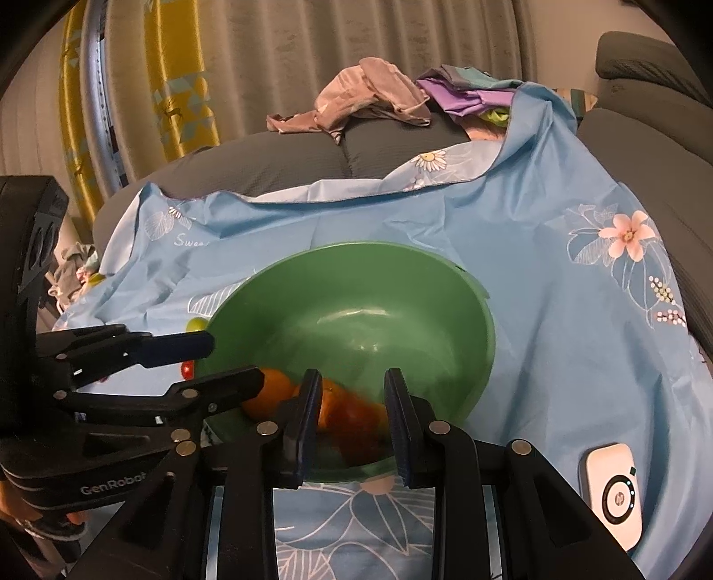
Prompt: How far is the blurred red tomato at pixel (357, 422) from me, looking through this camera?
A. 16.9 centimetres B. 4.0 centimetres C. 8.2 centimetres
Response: A.

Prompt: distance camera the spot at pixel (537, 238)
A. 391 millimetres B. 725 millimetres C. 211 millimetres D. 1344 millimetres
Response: A.

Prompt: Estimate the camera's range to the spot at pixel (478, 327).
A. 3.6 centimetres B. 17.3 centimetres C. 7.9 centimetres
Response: B.

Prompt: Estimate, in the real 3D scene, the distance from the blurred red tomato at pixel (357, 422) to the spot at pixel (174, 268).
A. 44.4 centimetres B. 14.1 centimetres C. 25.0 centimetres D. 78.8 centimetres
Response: A.

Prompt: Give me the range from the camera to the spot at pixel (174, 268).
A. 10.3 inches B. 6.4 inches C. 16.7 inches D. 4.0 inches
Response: C.

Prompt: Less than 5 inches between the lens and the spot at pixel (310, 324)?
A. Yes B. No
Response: B.

